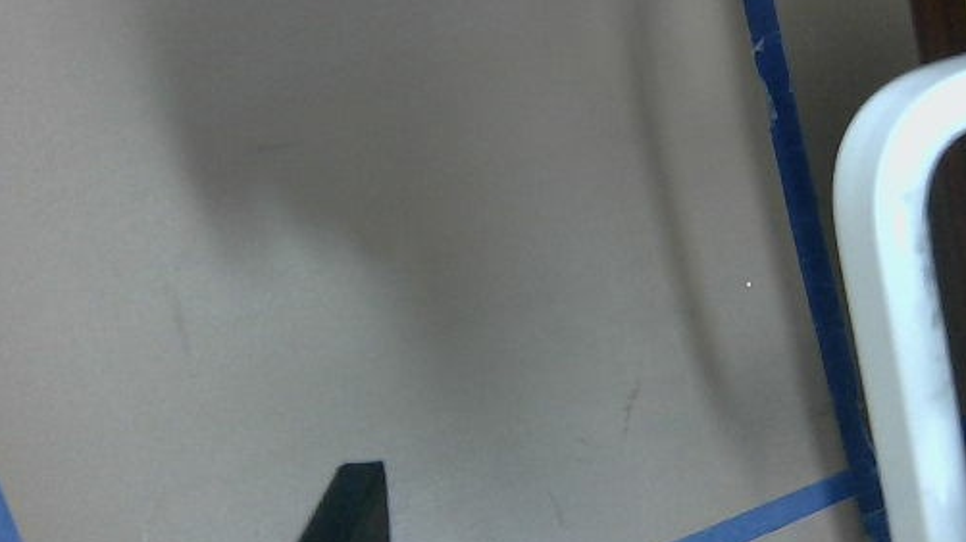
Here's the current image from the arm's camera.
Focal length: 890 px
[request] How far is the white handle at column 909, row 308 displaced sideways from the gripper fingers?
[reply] right 4 centimeters
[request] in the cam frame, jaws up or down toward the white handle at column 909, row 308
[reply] up
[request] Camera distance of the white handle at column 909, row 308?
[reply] approximately 14 centimeters
